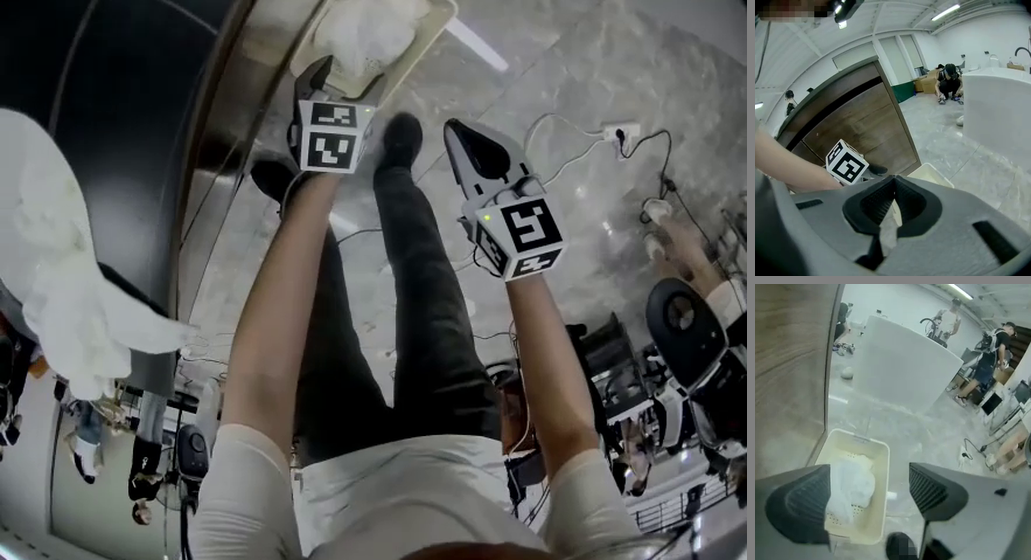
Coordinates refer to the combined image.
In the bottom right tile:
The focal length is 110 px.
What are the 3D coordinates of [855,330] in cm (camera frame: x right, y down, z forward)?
(-116.1, -317.0, 283.4)

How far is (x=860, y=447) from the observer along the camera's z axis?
1.568 feet

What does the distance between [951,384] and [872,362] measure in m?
3.084

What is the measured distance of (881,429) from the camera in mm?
722

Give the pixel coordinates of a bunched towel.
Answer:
[853,485]

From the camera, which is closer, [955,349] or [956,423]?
[956,423]

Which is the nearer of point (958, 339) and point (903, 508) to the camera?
point (903, 508)

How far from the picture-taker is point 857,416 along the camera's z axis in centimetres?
69.0

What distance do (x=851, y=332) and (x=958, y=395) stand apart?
12.561 feet

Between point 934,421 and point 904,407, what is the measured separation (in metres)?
0.368

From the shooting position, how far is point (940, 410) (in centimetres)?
136.7

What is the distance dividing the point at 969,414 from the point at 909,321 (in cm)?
381.3

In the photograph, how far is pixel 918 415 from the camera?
1.051 meters

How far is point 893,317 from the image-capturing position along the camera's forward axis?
2960 millimetres

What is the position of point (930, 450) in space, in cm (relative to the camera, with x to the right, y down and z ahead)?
(28.7, 21.6, 81.5)

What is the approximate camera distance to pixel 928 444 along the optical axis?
84.9cm

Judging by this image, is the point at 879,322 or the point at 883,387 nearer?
the point at 879,322

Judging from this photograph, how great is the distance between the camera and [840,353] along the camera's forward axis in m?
1.247
